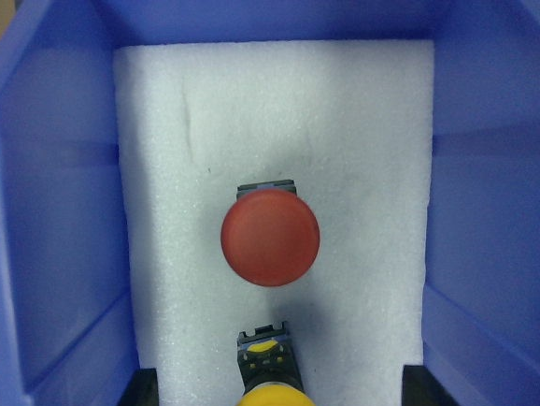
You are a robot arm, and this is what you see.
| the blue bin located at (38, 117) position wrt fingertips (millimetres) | left: 88 / up: 97 / forward: 10 |
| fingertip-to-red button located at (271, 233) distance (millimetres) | 55 |
